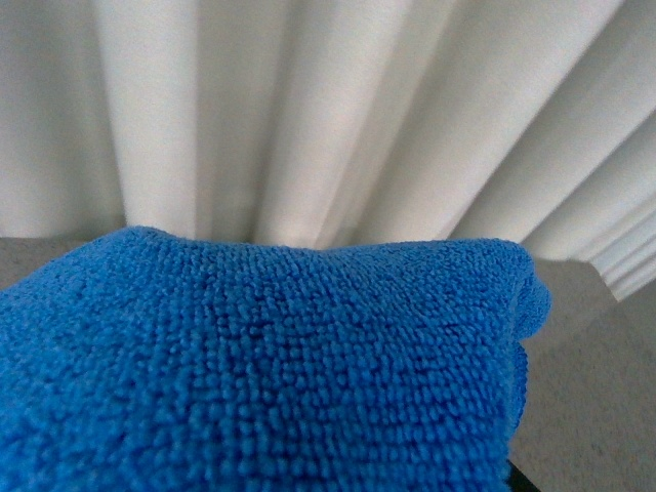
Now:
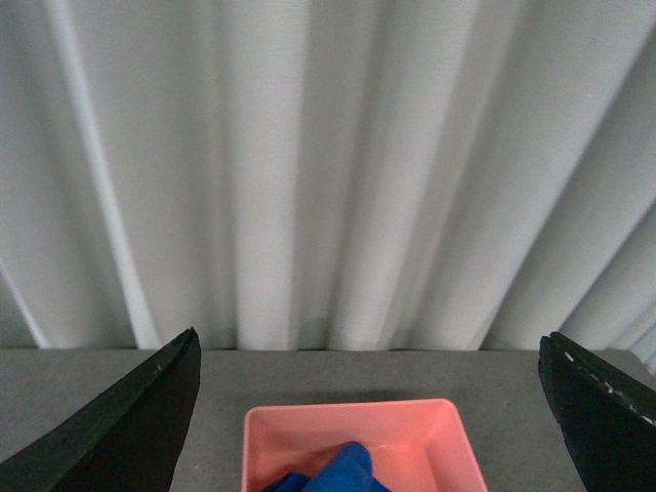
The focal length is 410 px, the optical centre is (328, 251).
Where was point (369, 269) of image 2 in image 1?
[315, 131]
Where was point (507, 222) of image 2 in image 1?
[515, 76]
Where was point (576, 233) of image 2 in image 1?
[588, 106]
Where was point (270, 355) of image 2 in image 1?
hidden
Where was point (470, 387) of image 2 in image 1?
hidden
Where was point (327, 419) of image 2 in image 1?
hidden
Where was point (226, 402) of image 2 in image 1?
hidden
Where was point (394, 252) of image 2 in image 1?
[354, 106]
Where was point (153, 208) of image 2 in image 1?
out of view
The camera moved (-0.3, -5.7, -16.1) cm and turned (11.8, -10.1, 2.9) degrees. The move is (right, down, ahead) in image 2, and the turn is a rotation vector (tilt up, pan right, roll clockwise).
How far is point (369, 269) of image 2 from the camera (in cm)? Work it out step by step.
Same point in image 1: (315, 131)
Lens distortion: small
With the camera's turn undone = (315, 131) rotated by (-11.8, 10.1, -2.9) degrees = (383, 217)
Parallax in y = 217 - 269 = -52 px
Pixels from centre = 217 - 251 = -34 px
Depth = (focal length * move down - pixels from centre * move ahead) / parallax = (410 * (-5.7) - (-34) * (-16.1)) / (-52) = (-2337 - 547.4) / (-52) = -2884.4 / (-52) = 55.5 cm
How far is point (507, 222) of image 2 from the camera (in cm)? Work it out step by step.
Same point in image 1: (515, 76)
Lens distortion: small
With the camera's turn undone = (515, 76) rotated by (-11.8, 10.1, -2.9) degrees = (586, 146)
Parallax in x = 586 - 507 = 79 px
Pixels from centre = 586 - 328 = 258 px
Depth = (focal length * move right - pixels from centre * move ahead) / parallax = (410 * (-0.3) - 258 * (-16.1)) / 79 = (-123 - (-4153.8)) / 79 = 4030.8 / 79 = 51.0 cm
